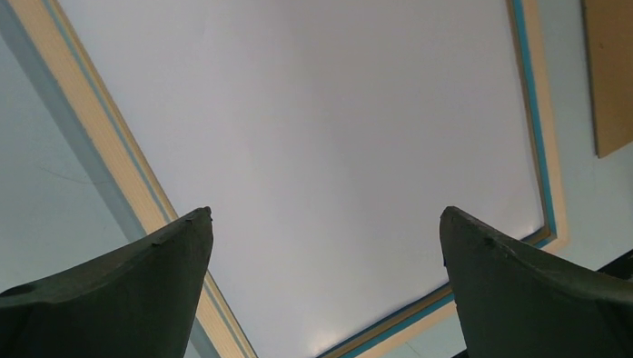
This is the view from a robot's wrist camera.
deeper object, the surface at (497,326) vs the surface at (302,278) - the surface at (302,278)
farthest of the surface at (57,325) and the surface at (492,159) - the surface at (492,159)
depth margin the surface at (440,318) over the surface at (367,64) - 8 centimetres
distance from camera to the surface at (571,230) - 41 centimetres
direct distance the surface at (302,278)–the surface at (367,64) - 18 centimetres
